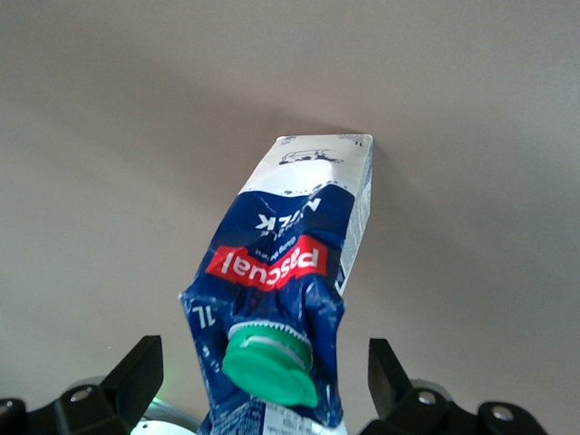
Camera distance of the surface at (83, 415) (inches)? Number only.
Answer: 3.8
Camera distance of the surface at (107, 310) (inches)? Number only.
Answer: 17.2
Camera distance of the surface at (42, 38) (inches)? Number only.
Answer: 10.9
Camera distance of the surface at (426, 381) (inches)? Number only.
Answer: 14.7
